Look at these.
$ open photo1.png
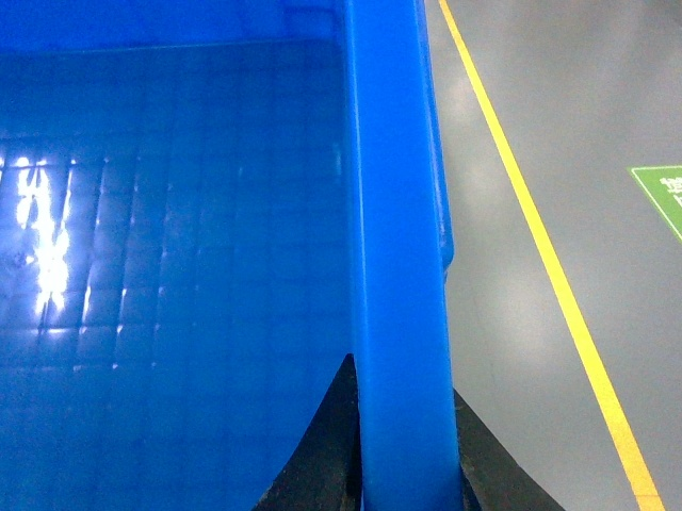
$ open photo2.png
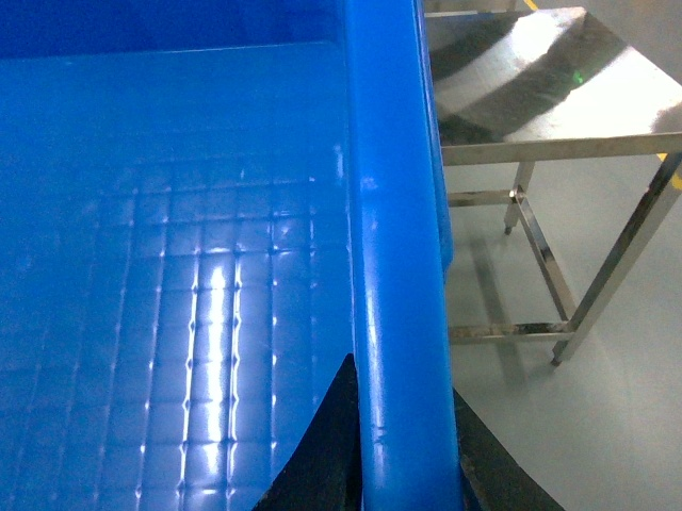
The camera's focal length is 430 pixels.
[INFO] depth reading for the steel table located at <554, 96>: 855 millimetres
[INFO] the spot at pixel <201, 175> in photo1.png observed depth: 259 millimetres
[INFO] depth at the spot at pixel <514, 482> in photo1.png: 62 millimetres
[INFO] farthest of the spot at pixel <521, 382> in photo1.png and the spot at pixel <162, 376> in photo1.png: The spot at pixel <521, 382> in photo1.png
